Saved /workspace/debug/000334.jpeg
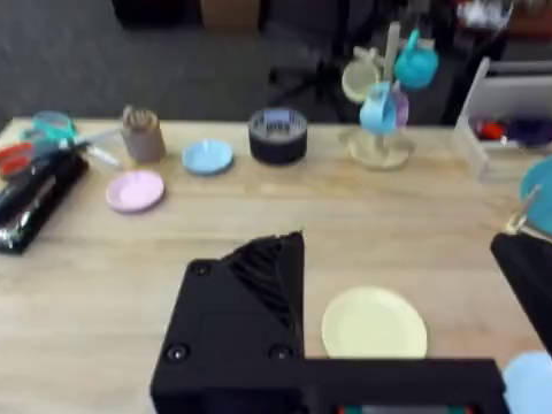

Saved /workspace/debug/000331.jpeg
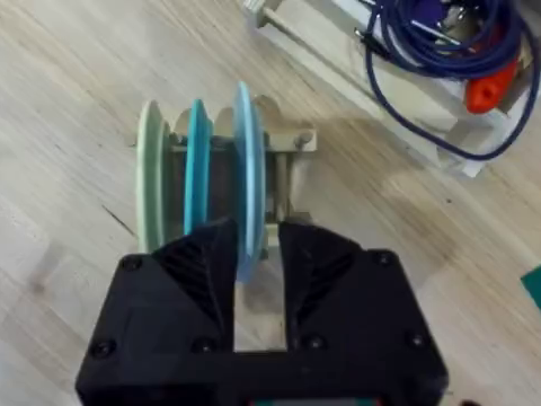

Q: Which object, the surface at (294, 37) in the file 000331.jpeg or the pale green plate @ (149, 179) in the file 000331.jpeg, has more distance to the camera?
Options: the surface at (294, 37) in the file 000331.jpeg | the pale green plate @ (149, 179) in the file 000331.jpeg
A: the surface at (294, 37) in the file 000331.jpeg
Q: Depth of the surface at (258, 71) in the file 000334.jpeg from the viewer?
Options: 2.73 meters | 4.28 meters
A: 2.73 meters
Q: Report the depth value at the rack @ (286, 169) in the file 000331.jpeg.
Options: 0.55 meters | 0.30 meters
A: 0.30 meters
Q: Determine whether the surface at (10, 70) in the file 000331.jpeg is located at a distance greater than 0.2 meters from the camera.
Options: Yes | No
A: Yes
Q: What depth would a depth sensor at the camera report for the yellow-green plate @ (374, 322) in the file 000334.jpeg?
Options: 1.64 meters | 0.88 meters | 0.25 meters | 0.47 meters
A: 0.47 meters
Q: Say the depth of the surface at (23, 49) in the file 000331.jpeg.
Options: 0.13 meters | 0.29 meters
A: 0.29 meters
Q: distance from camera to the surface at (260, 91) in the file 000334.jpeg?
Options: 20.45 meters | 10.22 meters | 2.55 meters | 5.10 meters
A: 2.55 meters
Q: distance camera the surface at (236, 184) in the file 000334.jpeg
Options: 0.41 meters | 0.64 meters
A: 0.64 meters
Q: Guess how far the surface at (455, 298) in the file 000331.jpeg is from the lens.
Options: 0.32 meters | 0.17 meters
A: 0.32 meters
